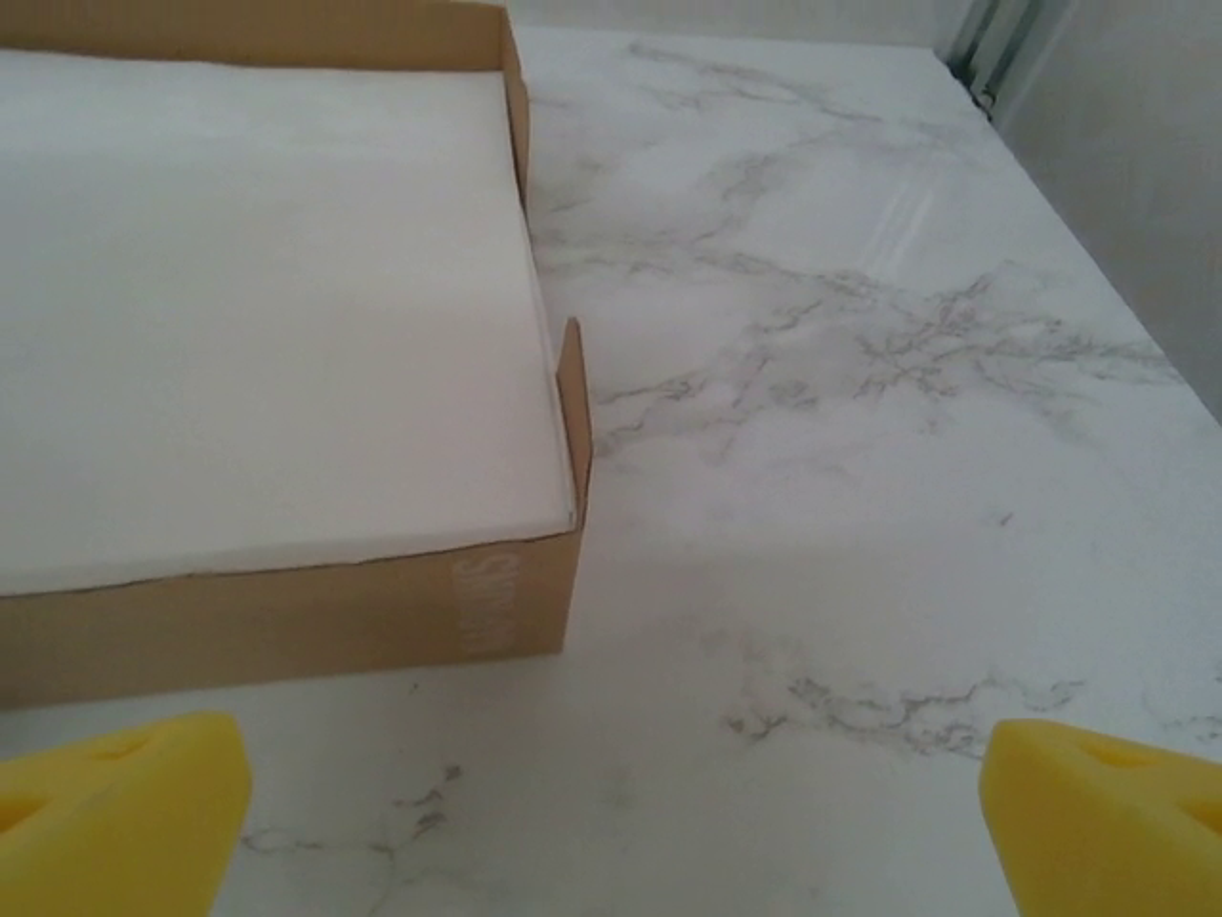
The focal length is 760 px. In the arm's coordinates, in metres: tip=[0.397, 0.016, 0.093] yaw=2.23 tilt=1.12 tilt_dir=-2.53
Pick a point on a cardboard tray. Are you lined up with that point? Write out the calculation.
Cardboard tray: pixel (287, 621)
Spot straight below the gripper: (571, 870)
Gap right in the image ≈ -0.060 m
Gap up in the image ≈ 0.037 m
Image right, in the arm's axes = (cos(yaw), sin(yaw)) = (cos(2.23), sin(2.23)) = (-0.612, 0.790)
Image up, in the arm's axes = (-sin(yaw), cos(yaw)) = (-0.790, -0.612)
Move = gap right · image right + gap up · image up = -0.060 · (-0.612, 0.790) + 0.037 · (-0.790, -0.612) = (0.007, -0.070) m
Goal = tip + move = (0.397, 0.016) + (0.007, -0.070) = (0.404, -0.054) m
Distance to move = √(0.007² + (-0.070)²) = 0.070 m
Lined up (within 0.02 m)? 0.070 ≥ 0.02, so no
